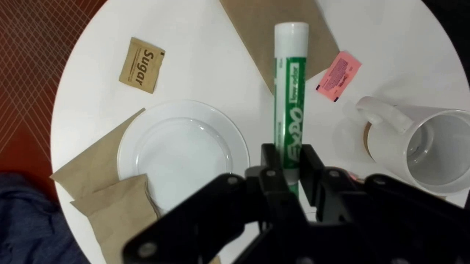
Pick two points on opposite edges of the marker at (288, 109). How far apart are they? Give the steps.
True size ≈ 1.7 cm
Endpoints: (274, 109), (304, 110)
Size in pixels = √((304 - 274)² + (110 - 109)²) = 30 px
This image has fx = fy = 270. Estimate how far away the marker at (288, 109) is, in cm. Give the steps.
Depth = focal length · true size / size in pixels = 270 · 1.7 / 30 = 15.3 cm
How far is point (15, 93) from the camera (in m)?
0.64
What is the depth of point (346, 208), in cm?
9.5
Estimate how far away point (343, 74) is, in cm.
36.7
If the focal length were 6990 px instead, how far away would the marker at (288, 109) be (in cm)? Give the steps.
Depth = focal length · true size / size in pixels = 6990 · 1.7 / 30 = 396.1 cm
